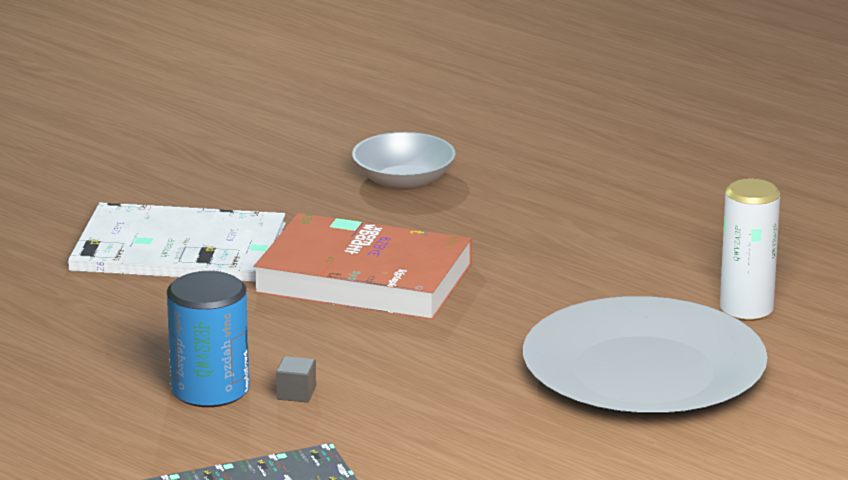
Estimate the distance from the camera to the cube at [296, 379]. [m] Format: JSON
Answer:
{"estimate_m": 2.71}
How far is the can at [208, 338] from me, looking through this camera (m)? Format: JSON
Answer:
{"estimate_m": 2.67}
Tell me if the point at [779, 429] is farther away than the bowl at [403, 159]. Format: JSON
Answer:
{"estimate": false}
How far back from the lens is the book at [174, 240] (m)? Format: JSON
Answer:
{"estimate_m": 3.00}
From this vantage point, how far off is the point at [377, 182] (m)? Format: JSON
Answer:
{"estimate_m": 3.13}
checking depth order, the point at [789, 139] or the point at [695, 328] nearer the camera? Format: JSON
Answer:
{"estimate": "point at [695, 328]"}
camera to the point at [769, 231] distance pls
[m] Format: JSON
Answer:
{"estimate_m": 2.82}
Guess how far the point at [780, 30] is from the lens. [m] Format: JSON
Answer:
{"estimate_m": 3.55}
